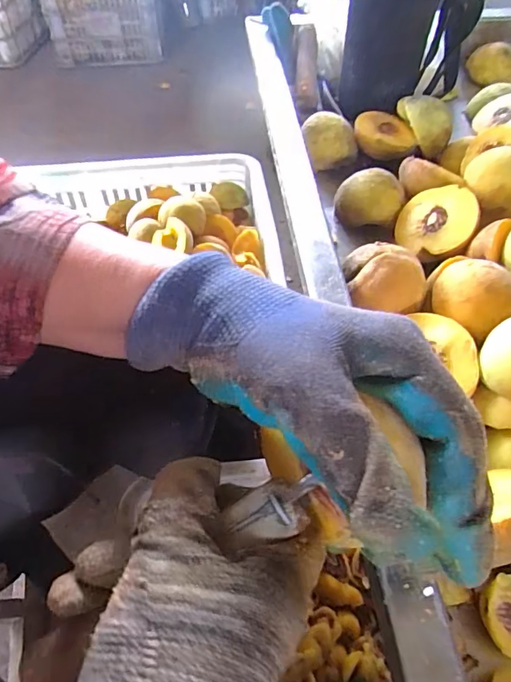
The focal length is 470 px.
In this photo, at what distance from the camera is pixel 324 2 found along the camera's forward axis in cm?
58.3

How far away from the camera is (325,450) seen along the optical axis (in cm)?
14.4

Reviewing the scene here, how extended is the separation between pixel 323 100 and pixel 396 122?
0.283ft

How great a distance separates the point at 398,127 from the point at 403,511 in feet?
1.513

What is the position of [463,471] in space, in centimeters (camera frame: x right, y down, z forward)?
(7.0, 4.4, 15.9)

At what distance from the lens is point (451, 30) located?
46.4 centimetres

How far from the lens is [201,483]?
0.178m

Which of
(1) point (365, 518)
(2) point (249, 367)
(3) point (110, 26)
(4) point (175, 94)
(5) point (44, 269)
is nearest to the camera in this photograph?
(1) point (365, 518)

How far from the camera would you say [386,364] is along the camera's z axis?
0.164m

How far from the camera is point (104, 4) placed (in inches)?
53.89

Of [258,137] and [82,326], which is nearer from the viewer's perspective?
[82,326]

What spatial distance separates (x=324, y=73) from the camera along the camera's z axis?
1.820 ft

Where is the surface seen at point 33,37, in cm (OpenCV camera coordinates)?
(-74.4, -101.6, 158.8)

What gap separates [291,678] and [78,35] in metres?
1.692

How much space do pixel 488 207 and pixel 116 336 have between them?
333mm

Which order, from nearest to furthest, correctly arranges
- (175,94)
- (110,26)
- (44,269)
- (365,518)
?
(365,518) < (44,269) < (110,26) < (175,94)

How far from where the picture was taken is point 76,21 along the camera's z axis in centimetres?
140.0

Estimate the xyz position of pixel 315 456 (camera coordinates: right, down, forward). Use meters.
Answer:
(0.019, 0.036, 0.149)

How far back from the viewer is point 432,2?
43.7cm

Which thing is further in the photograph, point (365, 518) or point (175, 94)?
point (175, 94)

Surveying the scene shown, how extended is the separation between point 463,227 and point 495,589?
0.863 feet

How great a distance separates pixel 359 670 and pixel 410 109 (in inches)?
22.03

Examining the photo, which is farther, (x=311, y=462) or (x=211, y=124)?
(x=211, y=124)
